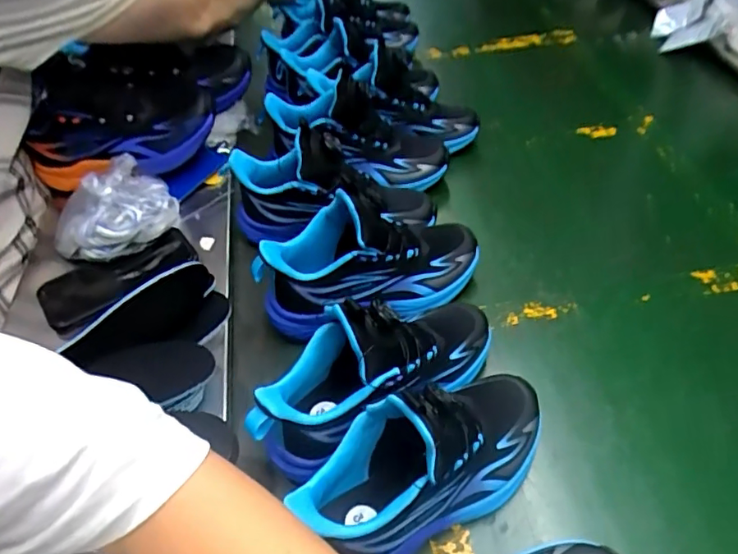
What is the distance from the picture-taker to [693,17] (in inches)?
40.76

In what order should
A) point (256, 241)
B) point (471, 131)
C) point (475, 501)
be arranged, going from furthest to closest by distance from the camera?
point (471, 131) → point (256, 241) → point (475, 501)

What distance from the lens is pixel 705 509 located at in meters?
0.428

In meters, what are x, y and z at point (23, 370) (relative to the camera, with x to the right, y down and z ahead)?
(-0.147, 0.040, 0.237)

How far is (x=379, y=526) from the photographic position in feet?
1.169

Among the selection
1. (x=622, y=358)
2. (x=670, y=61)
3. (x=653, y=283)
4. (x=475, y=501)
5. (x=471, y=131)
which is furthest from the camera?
(x=670, y=61)

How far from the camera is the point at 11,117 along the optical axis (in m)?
0.626

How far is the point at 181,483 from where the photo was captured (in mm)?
244

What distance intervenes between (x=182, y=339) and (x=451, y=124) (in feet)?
1.528

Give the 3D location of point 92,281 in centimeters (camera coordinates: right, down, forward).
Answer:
(-34.0, 0.7, 68.7)

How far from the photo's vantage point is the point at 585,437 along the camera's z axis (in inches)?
18.92

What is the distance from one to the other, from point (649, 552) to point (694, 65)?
0.931m

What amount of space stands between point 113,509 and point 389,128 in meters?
0.585

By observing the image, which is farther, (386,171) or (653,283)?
(386,171)

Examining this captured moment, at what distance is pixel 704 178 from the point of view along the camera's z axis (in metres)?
0.759

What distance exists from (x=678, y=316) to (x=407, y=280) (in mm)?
291

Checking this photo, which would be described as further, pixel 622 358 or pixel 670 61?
pixel 670 61

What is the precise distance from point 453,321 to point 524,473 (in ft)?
0.490

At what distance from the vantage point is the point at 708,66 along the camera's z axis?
1.007 m

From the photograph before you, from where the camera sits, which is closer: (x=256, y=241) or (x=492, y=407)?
(x=492, y=407)

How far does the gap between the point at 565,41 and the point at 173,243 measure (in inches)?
33.66

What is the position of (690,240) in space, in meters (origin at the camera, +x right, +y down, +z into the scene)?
(0.385, -0.043, 0.645)

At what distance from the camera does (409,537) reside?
0.390m
